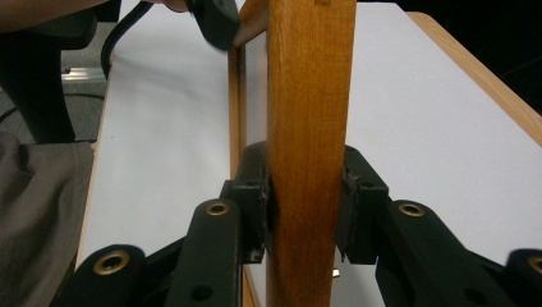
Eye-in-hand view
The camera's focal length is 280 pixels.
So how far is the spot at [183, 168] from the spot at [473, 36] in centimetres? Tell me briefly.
Best guess: 152.9 centimeters.

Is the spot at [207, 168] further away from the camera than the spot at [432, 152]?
no

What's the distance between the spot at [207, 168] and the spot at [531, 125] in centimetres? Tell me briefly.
Roughly 45.2 centimeters in a straight line.

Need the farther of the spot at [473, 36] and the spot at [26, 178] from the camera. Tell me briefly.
The spot at [473, 36] is the more distant one.

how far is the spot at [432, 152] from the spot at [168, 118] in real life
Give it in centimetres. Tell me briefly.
Estimated: 29.7 centimeters.

